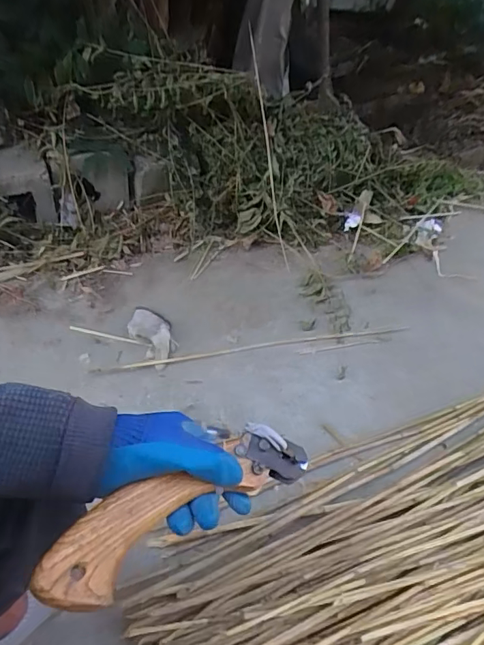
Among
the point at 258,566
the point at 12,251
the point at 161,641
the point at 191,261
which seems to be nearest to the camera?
the point at 161,641

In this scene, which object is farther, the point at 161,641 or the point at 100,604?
the point at 161,641

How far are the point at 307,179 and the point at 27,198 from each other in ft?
2.428

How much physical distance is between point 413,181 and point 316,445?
95.0 cm

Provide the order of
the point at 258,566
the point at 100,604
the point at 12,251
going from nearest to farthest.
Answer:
the point at 100,604
the point at 258,566
the point at 12,251

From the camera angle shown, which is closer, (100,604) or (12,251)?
(100,604)

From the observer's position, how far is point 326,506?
2.759 ft

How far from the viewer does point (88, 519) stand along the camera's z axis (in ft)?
1.114

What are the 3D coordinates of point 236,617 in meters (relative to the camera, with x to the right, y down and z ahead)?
(-0.007, 0.415, 0.687)

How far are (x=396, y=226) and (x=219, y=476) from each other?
4.100 feet

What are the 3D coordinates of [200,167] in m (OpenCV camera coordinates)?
(-0.116, -0.436, 1.372)

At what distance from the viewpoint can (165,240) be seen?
1.329 m

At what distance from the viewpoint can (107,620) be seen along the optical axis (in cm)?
71.1

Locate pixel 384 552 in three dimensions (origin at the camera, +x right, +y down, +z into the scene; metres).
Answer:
(0.223, 0.361, 0.765)

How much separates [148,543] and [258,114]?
42.66 inches

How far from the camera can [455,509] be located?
82.6 centimetres

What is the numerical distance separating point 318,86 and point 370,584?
1.336 m

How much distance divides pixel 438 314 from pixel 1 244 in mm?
1095

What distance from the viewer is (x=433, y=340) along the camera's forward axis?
3.906ft

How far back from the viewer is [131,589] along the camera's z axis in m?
0.713

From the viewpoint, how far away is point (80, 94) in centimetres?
121.2

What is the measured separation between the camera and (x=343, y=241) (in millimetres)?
1418
